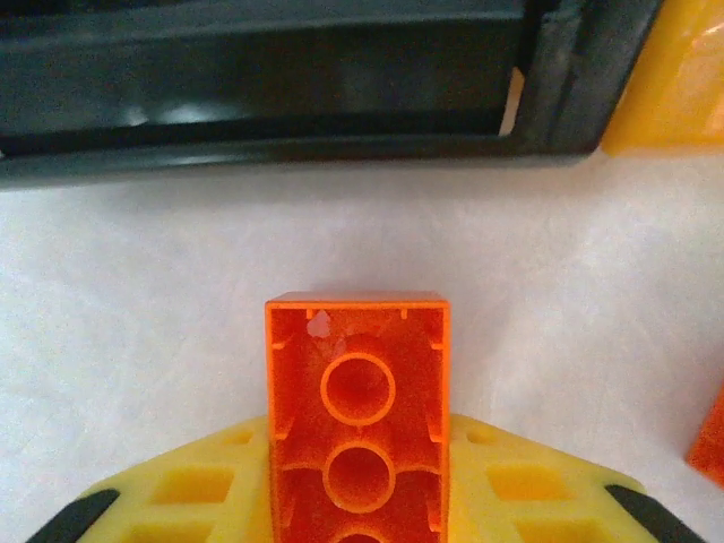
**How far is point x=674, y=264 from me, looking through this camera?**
Roughly 10.1 cm from the viewpoint.

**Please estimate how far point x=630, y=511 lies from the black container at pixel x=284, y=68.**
The distance is about 7.9 cm.

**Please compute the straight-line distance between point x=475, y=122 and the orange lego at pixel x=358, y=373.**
5.1 cm or so.

